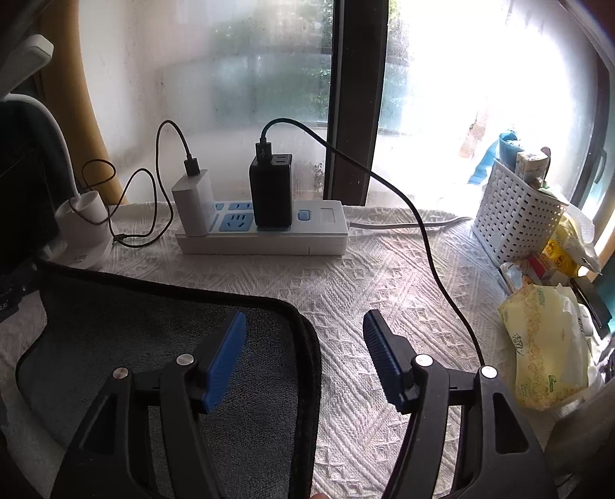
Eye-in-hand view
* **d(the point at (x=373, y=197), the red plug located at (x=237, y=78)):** not in this picture
* **camera proximity the point at (x=311, y=121) vs the white tablecloth located at (x=365, y=291):** the white tablecloth located at (x=365, y=291)
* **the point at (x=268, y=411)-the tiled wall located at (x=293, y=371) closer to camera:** not in view
